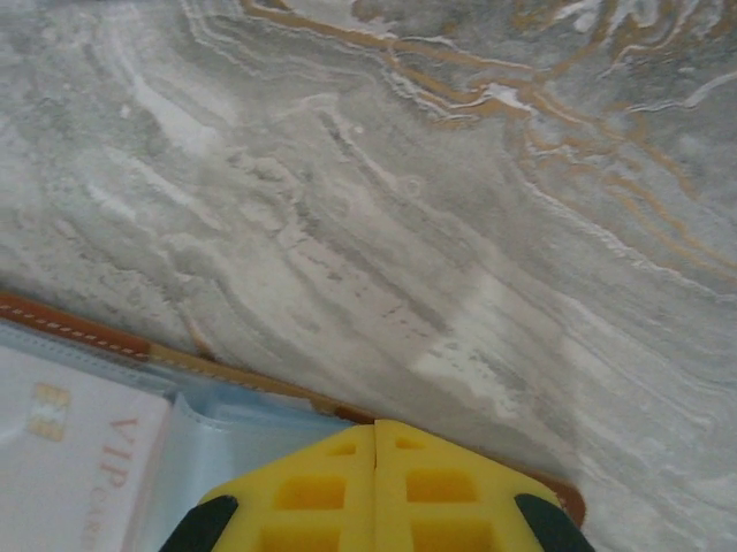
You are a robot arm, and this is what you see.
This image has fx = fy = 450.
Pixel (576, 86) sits 9.4 centimetres from the camera.
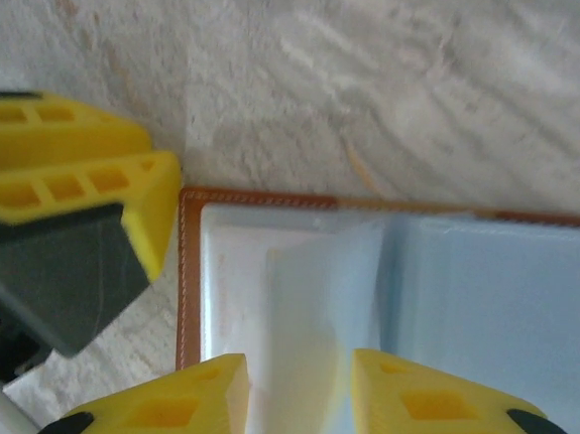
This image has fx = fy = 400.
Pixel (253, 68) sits 12.9 centimetres from the camera.
